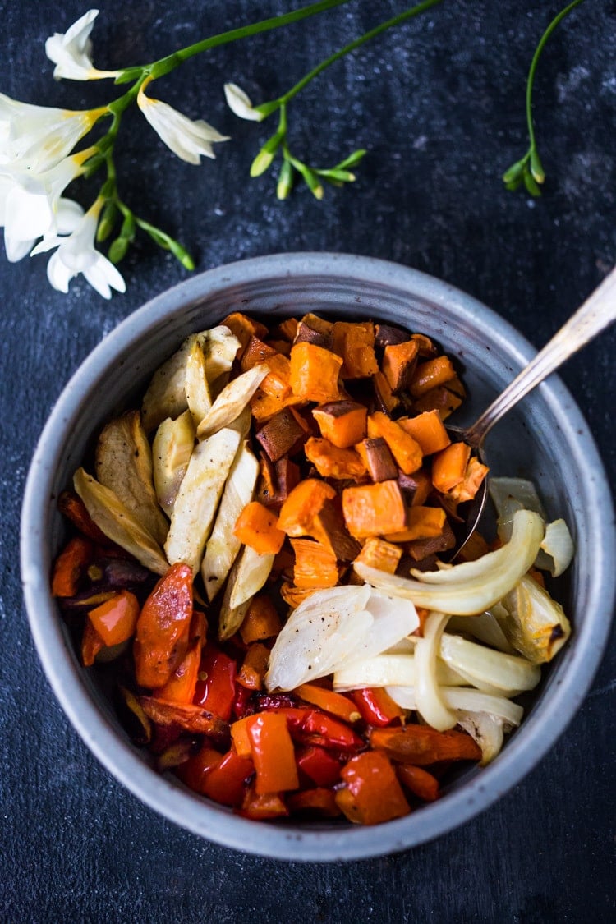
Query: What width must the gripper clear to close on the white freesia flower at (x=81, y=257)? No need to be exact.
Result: approx. 0.03 m
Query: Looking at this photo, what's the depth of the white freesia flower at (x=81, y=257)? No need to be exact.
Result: approx. 0.54 m
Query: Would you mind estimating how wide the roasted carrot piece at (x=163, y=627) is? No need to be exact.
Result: approx. 0.02 m
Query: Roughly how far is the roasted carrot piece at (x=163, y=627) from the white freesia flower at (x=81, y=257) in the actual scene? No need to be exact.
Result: approx. 0.17 m
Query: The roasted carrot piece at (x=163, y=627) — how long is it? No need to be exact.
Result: approx. 0.05 m
